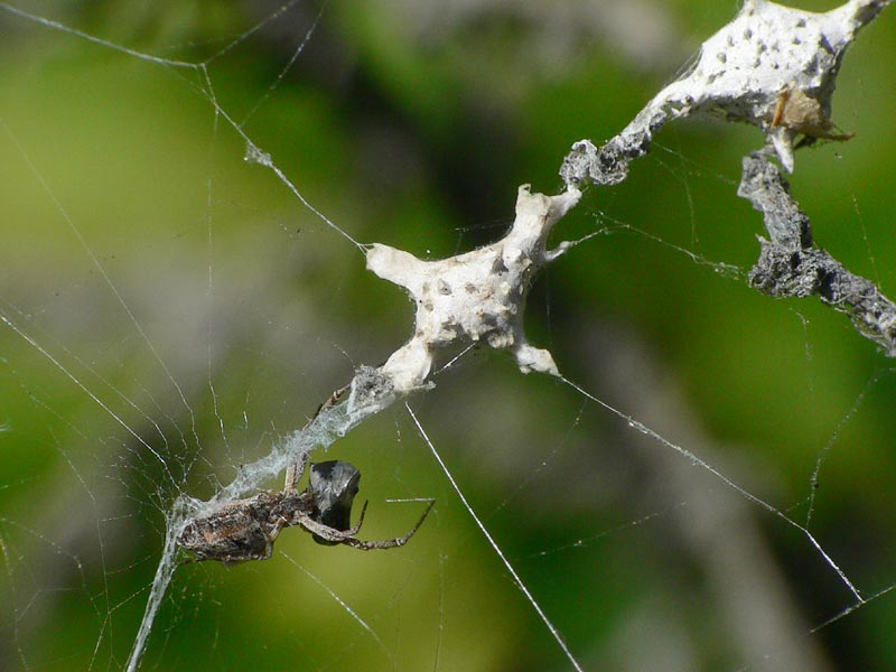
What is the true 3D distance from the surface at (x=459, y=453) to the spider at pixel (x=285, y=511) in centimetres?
1.3 centimetres
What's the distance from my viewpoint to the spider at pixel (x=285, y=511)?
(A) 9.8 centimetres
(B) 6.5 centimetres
B
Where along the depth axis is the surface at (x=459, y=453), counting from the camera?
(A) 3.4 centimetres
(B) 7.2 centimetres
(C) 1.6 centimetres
B
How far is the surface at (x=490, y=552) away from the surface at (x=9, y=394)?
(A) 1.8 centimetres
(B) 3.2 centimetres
B
